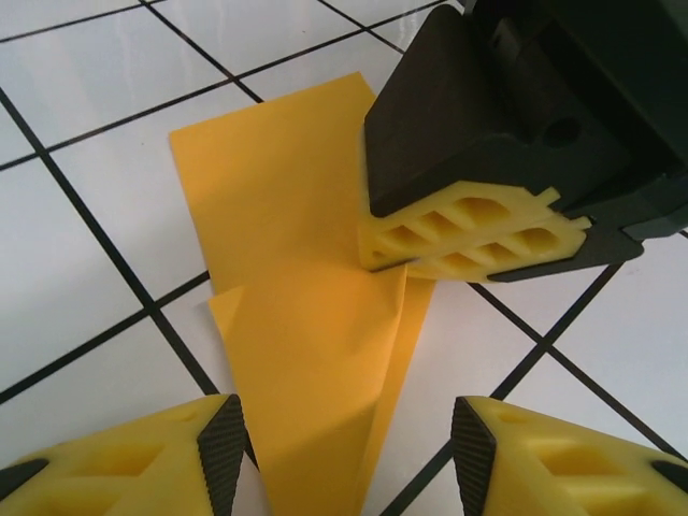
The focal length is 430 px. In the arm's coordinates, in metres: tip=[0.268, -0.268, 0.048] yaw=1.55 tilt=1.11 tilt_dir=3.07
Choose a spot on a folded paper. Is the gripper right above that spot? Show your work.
Folded paper: pixel (312, 355)
Going straight down, the gripper lands at: (335, 455)
Offset right in the picture ≈ -0.008 m
Offset up in the picture ≈ 0.030 m
Picture right, in the arm's axes = (cos(yaw), sin(yaw)) = (cos(1.55), sin(1.55)) = (0.021, 1.000)
Picture up, in the arm's axes = (-sin(yaw), cos(yaw)) = (-1.000, 0.021)
Move = offset right * picture right + offset up * picture up = -0.008 * (0.021, 1.000) + 0.030 * (-1.000, 0.021) = (-0.030, -0.007) m
Goal = tip + move = (0.268, -0.268) + (-0.030, -0.007) = (0.238, -0.275) m
Length of the move = sqrt((-0.030)^2 + (-0.007)^2) = 0.031 m
Lined up (within 0.02 m)? 0.031 >= 0.02, so no
